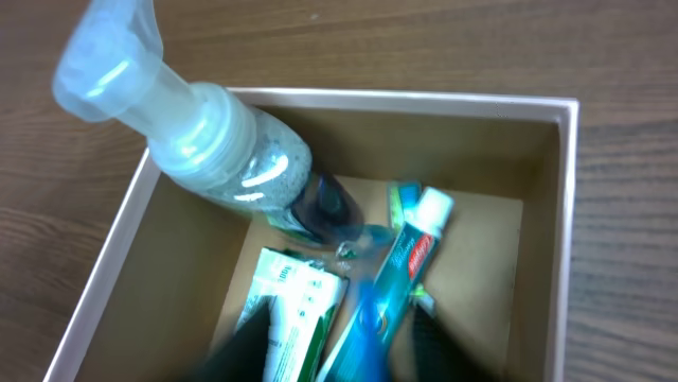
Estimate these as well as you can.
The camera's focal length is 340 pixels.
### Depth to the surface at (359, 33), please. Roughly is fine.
29cm.

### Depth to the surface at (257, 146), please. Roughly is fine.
14cm.

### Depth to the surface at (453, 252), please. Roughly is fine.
21cm.

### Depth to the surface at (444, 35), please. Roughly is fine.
27cm.

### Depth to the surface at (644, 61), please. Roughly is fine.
21cm.

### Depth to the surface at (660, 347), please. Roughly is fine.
16cm.

